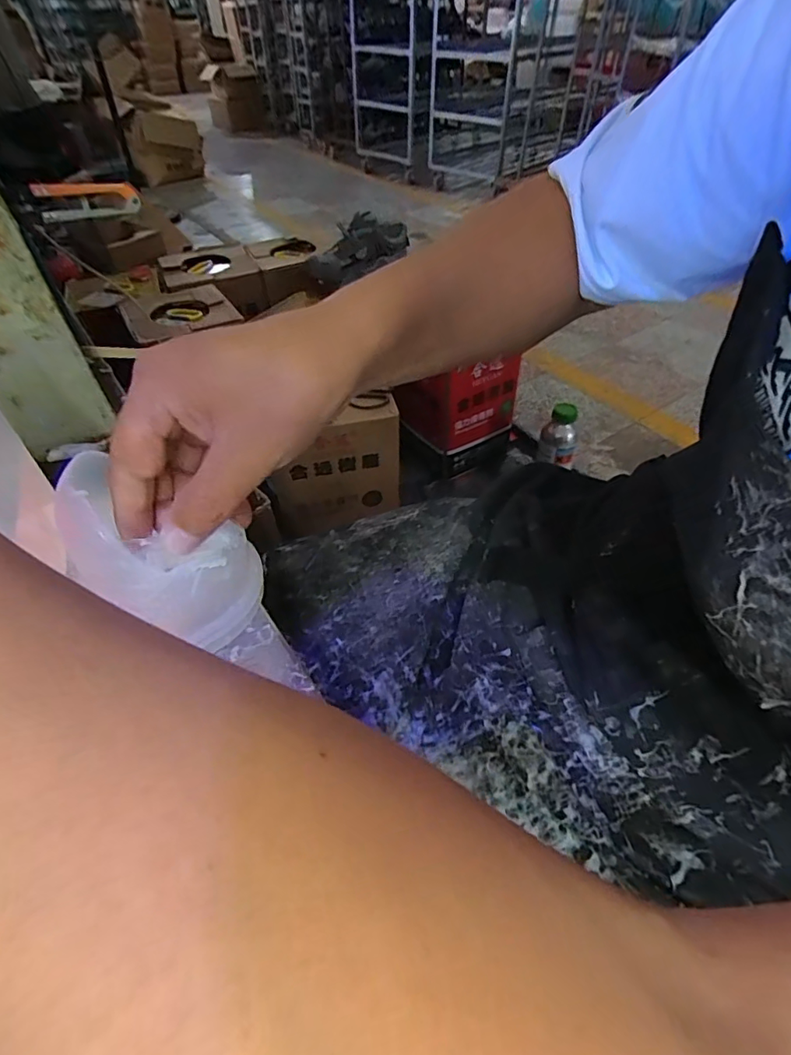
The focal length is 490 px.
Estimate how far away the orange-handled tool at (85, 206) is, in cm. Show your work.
Edges: (37, 204), (141, 198)
Actual size across the line of sight ≈ 7.6 cm
Size in pixels = √((141 − 37)² + (204 − 198)²) = 104 px
Depth = focal length × actual size / size in pixels = 490 × 7.6 / 104 = 35.8 cm
